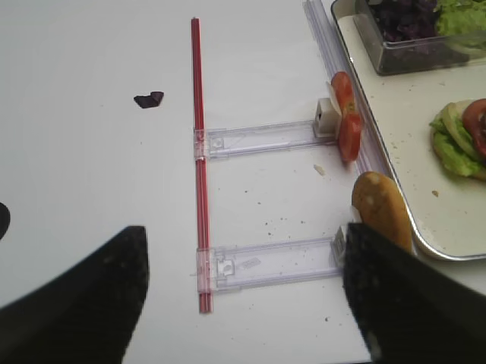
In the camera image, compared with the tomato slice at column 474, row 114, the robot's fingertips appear lower.
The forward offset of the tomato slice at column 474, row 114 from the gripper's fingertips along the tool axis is 25 cm.
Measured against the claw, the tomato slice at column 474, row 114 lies right.
